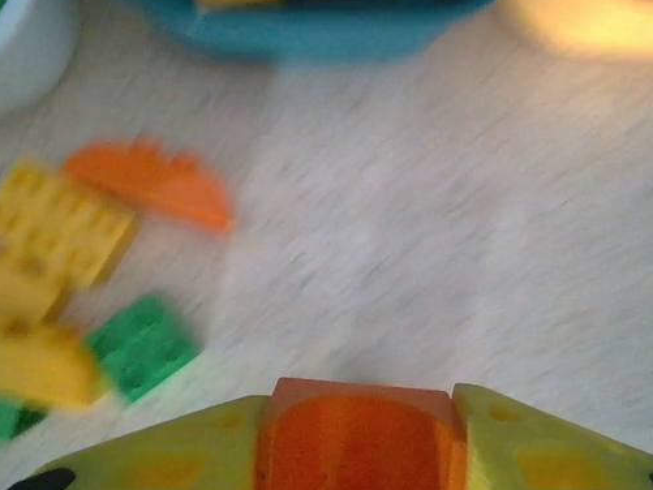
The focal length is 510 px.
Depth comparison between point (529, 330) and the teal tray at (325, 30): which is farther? point (529, 330)
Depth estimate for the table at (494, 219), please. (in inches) 9.2 inches
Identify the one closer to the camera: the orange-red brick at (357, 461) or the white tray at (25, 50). the orange-red brick
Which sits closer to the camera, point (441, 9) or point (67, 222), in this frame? point (441, 9)
